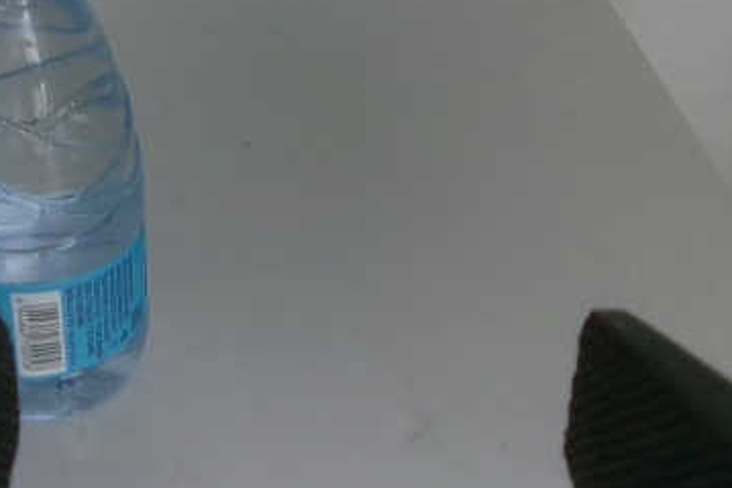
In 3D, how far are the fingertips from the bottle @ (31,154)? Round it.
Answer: ~14 cm
